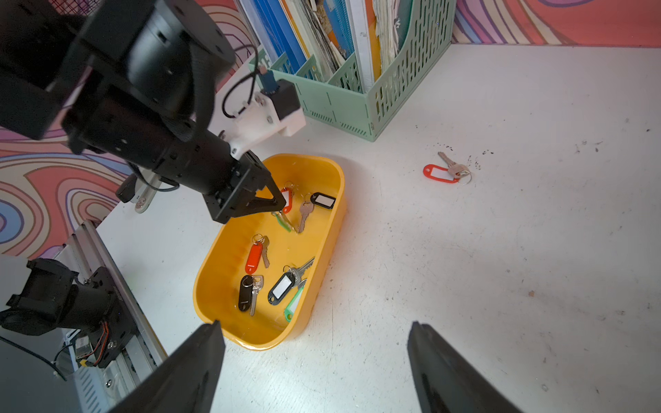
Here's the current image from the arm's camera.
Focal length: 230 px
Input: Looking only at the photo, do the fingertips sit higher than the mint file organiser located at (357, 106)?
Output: no
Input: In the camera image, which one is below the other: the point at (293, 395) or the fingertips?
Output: the point at (293, 395)
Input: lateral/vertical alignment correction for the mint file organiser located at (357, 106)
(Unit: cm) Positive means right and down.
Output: (5.7, -5.6)
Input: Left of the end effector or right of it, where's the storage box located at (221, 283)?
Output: left
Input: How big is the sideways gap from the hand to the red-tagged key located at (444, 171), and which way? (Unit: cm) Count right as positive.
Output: 18.0
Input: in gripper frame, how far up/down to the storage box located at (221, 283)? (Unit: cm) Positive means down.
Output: 16.5
